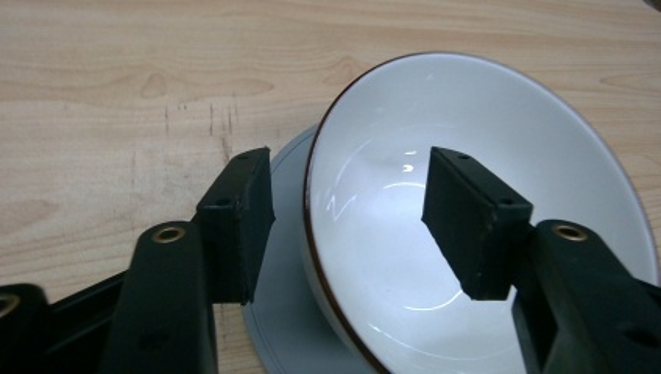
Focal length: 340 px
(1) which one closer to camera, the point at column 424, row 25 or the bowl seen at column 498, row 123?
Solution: bowl seen at column 498, row 123
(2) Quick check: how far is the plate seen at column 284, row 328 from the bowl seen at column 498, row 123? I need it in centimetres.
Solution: 12.1
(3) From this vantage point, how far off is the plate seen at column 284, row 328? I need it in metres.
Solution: 0.138
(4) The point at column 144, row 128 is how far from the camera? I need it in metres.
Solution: 0.160
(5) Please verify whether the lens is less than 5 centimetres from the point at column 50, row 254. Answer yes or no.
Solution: no
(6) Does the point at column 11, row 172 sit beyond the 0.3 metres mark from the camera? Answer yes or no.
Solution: no
